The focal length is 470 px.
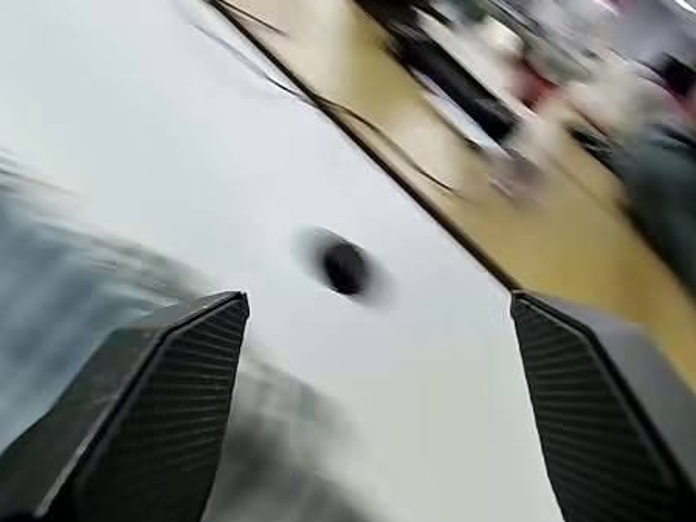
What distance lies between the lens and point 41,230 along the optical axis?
0.182 metres

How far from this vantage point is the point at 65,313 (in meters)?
0.164

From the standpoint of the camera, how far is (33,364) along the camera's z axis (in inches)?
5.83

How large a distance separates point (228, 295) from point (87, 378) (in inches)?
1.32

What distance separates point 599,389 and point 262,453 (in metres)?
0.131

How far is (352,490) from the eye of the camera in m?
0.174

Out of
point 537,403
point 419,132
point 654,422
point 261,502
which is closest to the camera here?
point 654,422

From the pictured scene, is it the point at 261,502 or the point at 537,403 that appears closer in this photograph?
the point at 537,403

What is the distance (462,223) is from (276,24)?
0.960ft

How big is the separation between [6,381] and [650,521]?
161 mm

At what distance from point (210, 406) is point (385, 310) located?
18.1 cm

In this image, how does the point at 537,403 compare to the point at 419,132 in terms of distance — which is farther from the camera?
the point at 419,132

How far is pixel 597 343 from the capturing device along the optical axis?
0.214 ft

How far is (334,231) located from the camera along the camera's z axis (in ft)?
0.966

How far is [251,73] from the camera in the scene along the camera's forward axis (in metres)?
0.393

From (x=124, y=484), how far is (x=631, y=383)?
67mm

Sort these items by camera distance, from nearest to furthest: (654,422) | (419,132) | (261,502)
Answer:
(654,422), (261,502), (419,132)

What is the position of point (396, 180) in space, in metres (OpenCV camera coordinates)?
(0.041, -0.068, 0.397)

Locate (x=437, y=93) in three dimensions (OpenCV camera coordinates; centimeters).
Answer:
(12.0, -22.3, 62.6)

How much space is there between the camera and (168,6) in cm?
40.0

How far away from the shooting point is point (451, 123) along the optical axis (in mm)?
589

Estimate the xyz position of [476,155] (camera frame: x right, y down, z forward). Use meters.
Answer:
(0.153, -0.125, 0.551)
